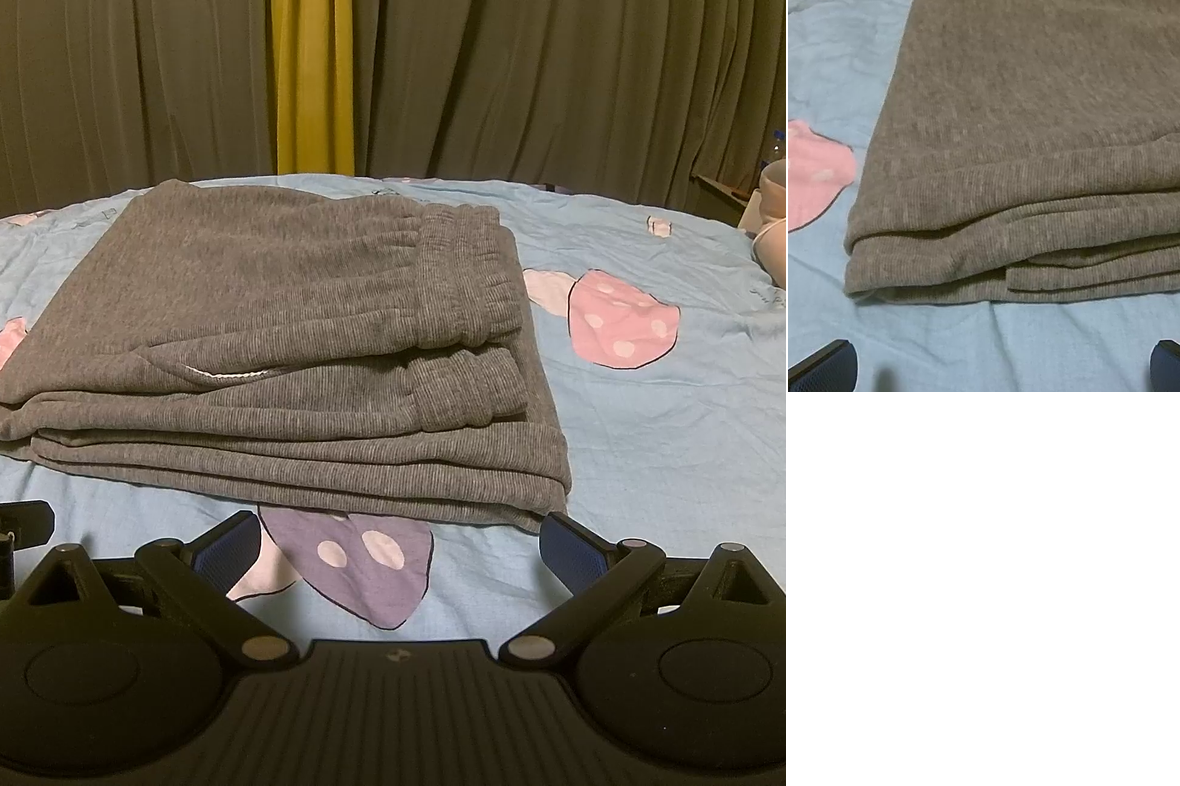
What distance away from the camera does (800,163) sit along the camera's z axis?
26.6 cm

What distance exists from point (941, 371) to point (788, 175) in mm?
150

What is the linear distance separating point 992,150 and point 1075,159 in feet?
0.14

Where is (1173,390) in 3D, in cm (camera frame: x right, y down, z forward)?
(5.4, 5.4, 11.7)

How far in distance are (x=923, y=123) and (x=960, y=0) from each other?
109 mm

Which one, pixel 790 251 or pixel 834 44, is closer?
pixel 790 251

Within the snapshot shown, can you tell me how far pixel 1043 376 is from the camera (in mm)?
172

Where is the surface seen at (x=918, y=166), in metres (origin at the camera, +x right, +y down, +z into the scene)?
(-0.030, -0.014, 0.214)

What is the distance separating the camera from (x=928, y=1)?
291 mm

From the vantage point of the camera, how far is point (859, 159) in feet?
0.86

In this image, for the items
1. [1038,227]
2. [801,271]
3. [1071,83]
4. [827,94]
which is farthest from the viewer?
[827,94]

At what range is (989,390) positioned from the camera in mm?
169

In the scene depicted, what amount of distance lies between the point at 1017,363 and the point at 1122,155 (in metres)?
0.09

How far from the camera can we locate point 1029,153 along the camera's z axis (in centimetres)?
19.7

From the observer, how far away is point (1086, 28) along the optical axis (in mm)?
282

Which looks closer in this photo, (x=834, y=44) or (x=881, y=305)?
(x=881, y=305)

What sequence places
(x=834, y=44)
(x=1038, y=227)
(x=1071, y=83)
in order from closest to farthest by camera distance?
1. (x=1038, y=227)
2. (x=1071, y=83)
3. (x=834, y=44)

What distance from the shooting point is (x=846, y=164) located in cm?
26.1

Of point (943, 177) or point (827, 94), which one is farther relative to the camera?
point (827, 94)

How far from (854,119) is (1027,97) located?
0.374 ft

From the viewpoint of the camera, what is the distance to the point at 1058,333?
7.26 inches

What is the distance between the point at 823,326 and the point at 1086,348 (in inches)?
4.47

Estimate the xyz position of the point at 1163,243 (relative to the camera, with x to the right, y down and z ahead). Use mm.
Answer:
(74, 19, 183)
